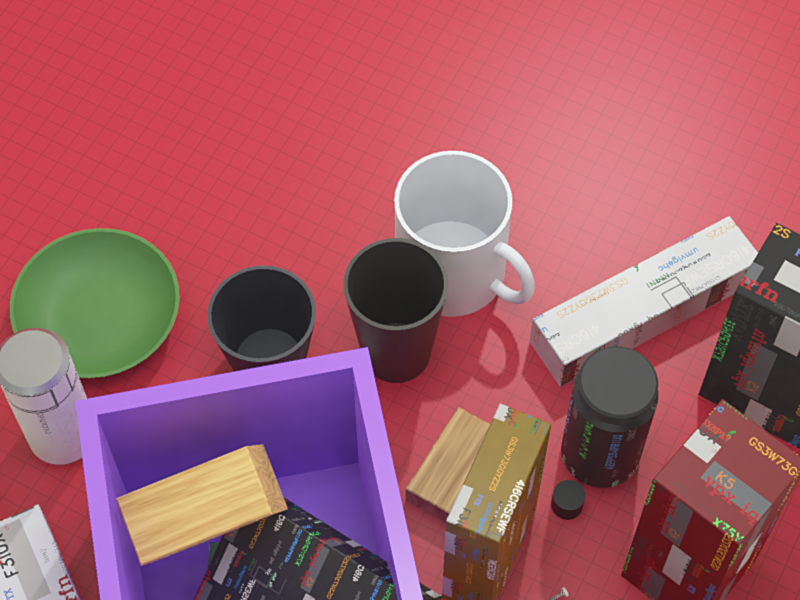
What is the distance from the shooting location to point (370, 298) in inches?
52.13

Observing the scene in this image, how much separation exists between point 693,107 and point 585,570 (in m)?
0.429

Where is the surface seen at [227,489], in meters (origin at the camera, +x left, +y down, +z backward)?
(0.114, 0.125, -1.132)

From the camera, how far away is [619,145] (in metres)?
1.450

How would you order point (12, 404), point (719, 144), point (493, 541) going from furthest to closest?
point (719, 144)
point (12, 404)
point (493, 541)

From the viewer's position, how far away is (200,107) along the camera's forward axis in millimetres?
1470

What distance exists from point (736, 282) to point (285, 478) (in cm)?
38.9

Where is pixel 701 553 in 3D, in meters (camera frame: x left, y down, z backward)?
(-0.199, 0.168, -1.135)

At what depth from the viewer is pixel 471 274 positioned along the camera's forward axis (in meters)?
1.318

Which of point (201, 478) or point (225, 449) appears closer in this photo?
point (201, 478)

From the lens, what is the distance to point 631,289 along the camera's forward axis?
1339 mm

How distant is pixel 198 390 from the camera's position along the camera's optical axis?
1.157 meters

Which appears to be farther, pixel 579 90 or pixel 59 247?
pixel 579 90

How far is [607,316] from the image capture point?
52.27 inches

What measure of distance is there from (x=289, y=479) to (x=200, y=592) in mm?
139

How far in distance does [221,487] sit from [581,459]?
0.286 m

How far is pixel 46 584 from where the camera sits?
4.064 feet
